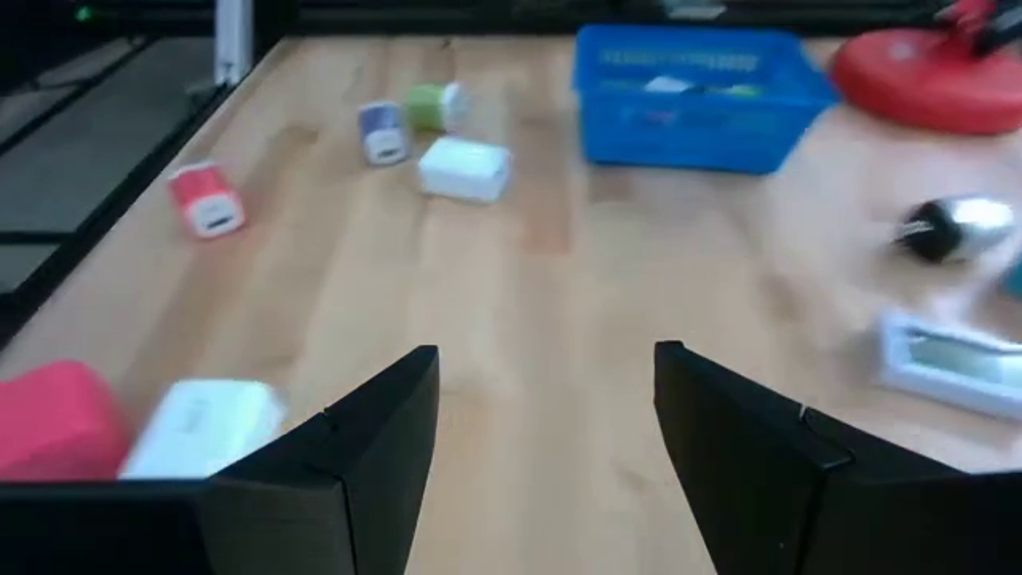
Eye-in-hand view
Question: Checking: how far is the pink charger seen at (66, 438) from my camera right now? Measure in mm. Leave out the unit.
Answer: 181

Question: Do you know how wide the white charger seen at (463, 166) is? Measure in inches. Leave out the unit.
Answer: 1.5

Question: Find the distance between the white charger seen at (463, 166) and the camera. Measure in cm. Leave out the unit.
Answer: 31.5

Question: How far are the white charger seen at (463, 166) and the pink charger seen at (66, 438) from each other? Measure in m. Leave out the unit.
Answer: 0.224

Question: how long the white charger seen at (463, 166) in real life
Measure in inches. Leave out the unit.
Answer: 2.2

